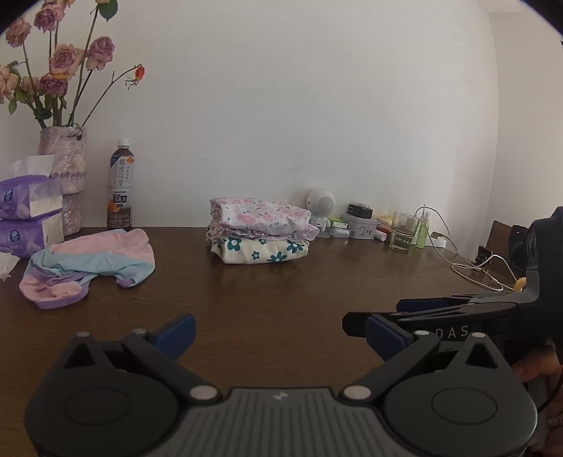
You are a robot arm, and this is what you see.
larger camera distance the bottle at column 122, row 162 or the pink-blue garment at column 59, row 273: The bottle.
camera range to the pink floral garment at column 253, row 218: 42.8 cm.
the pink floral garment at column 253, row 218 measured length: 18.0 cm.
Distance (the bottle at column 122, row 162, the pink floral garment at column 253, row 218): 33.1 cm.
